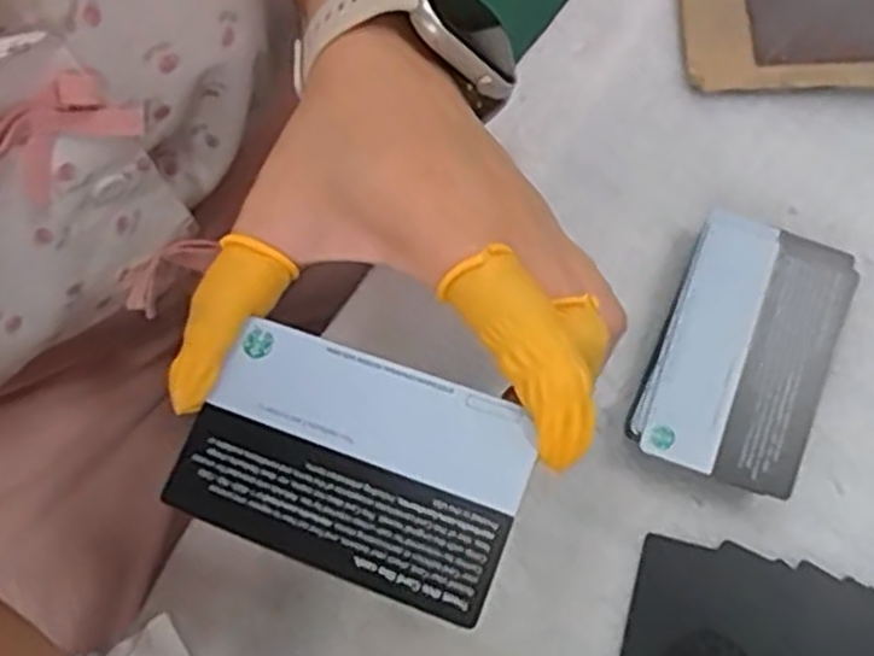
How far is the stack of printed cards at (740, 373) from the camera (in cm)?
32.0
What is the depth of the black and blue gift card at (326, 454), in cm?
22.3
